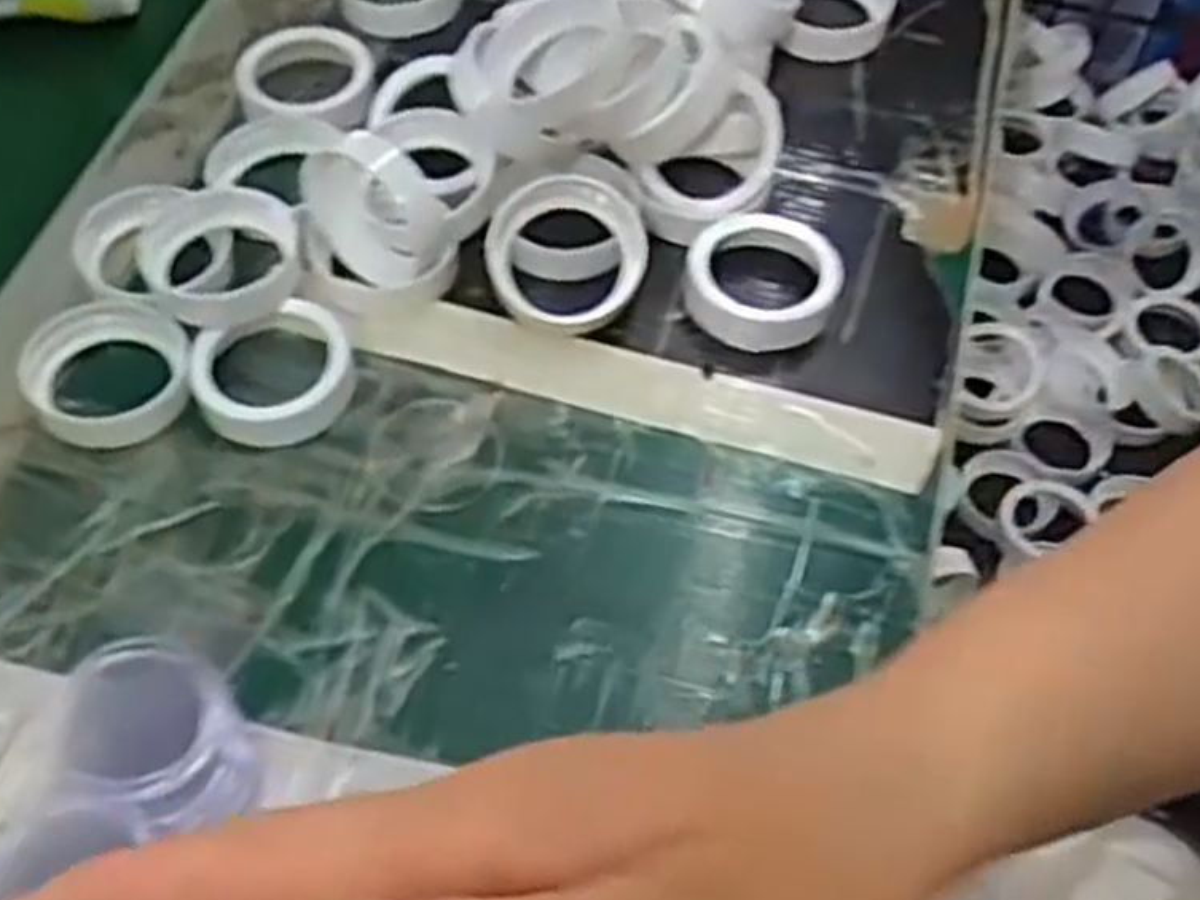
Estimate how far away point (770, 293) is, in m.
0.442
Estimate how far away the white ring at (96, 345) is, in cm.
43.1
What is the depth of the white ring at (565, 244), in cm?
44.9
